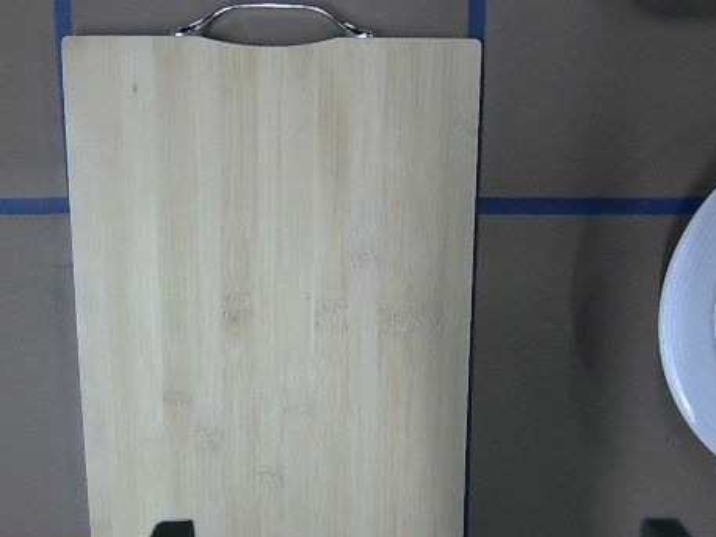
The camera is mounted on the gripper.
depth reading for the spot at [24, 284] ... 0.46 meters
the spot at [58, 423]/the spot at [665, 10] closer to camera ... the spot at [665, 10]
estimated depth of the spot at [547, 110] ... 0.42 meters
